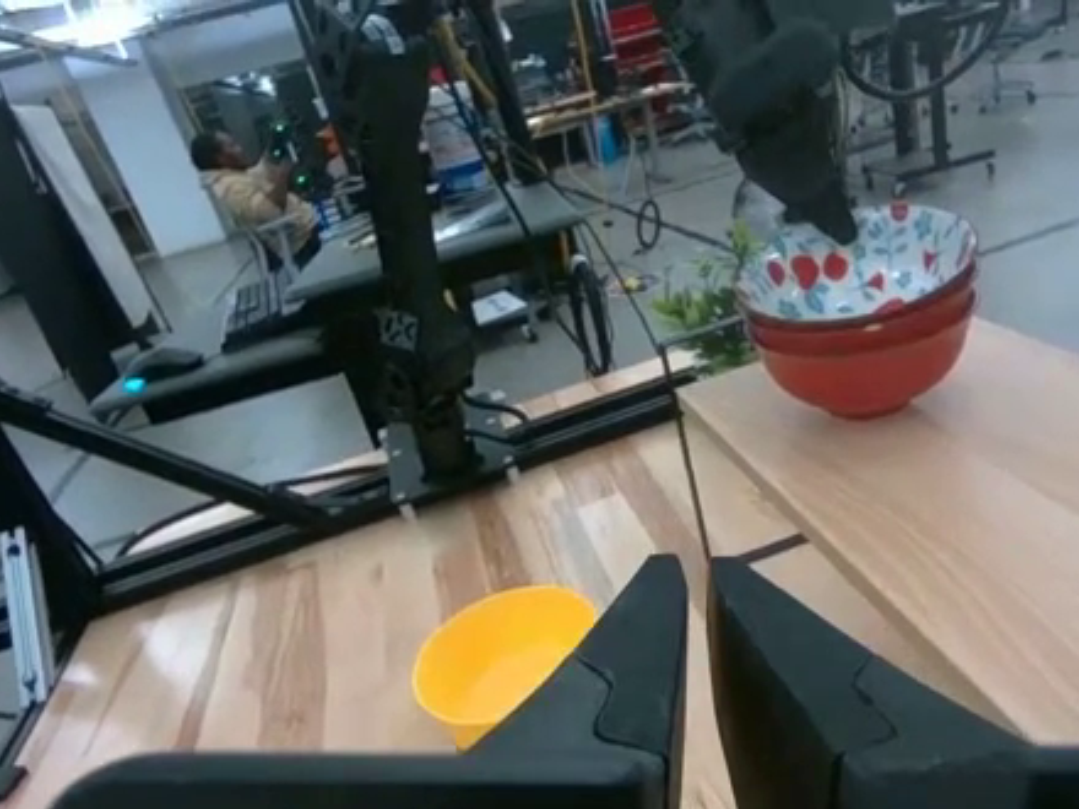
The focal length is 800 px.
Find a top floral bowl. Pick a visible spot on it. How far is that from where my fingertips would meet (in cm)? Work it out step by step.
Where the fingertips would meet: pixel (695, 582), depth: about 10.9 cm
Top floral bowl: pixel (812, 280), depth: about 45.8 cm
Forward = object depth - fingertip depth = 45.8 - 10.9 = 34.9 cm
Right of the fingertips: about 10.1 cm
Down from the fingertips: about -11.4 cm
Distance = sqrt(forward^2 + right^2 + down^2) = sqrt(34.9^2 + 10.1^2 + (-11.4)^2) = 38.1 cm
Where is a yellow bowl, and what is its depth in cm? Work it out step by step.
Position in the image: (501, 645)
Edges: (429, 715), (557, 587)
Apparent span = sqrt((557 - 429)^2 + (715 - 587)^2) = 181 px
Real span: about 11.1 cm
Depth = focal length * real span / apparent span = 800 * 11.1 / 181 = 49.1 cm
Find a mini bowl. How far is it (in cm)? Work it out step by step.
Position in the image: (854, 383)
Edges: (784, 387), (953, 361)
Apparent span = sqrt((953 - 784)^2 + (387 - 361)^2) = 171 px
Real span: about 8.4 cm
Depth = focal length * real span / apparent span = 800 * 8.4 / 171 = 39.3 cm
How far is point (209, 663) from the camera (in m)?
0.621
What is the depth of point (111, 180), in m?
4.664
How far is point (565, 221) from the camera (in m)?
1.216
